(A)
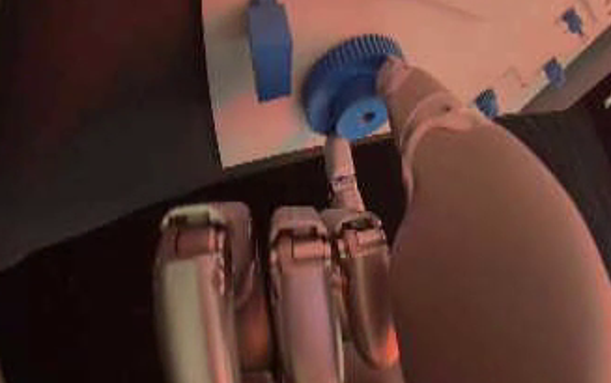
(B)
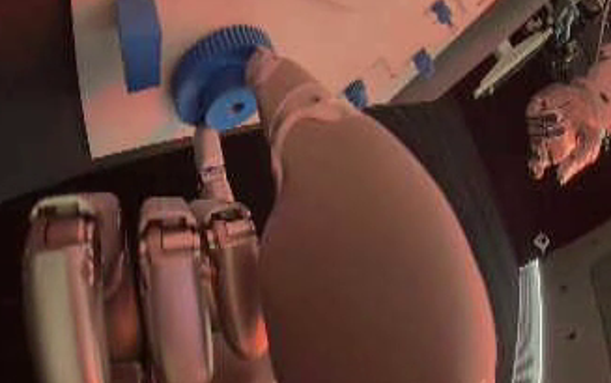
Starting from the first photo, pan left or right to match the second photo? right
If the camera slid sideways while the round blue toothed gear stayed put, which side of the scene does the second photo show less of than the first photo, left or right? left
